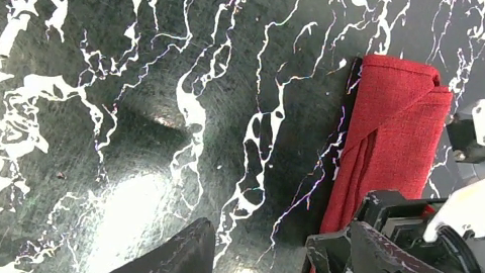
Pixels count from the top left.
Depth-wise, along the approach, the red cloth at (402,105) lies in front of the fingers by 15.6 centimeters.
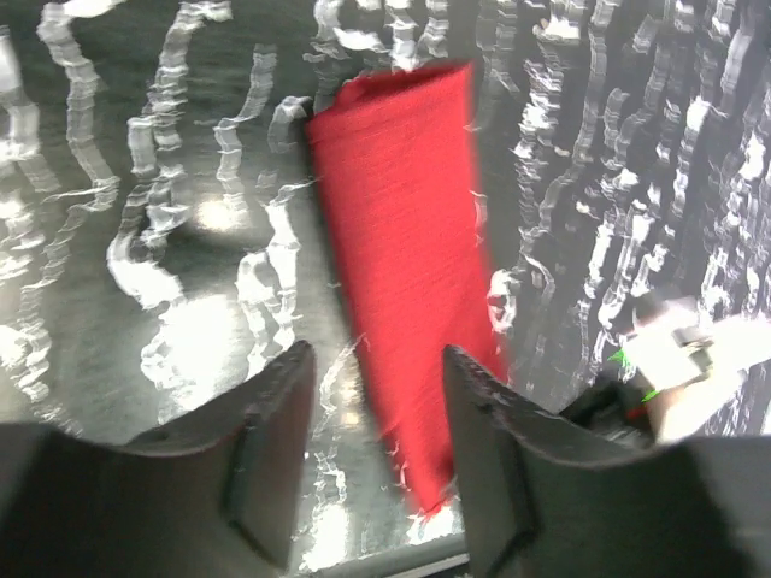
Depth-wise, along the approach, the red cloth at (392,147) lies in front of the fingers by 12.3 centimeters.
